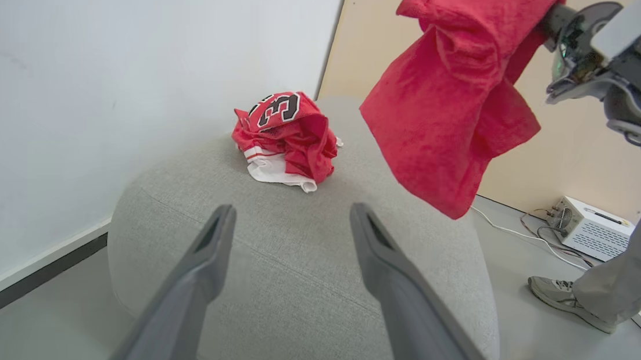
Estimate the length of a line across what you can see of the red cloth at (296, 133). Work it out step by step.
Physical span ≈ 15.7 cm
Opposite edges: (250, 110), (337, 153)
Apparent span = √((337 − 250)² + (153 − 110)²) = 97 px
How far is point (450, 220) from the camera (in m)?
0.438
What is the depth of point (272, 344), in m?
0.331
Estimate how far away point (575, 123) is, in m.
1.122
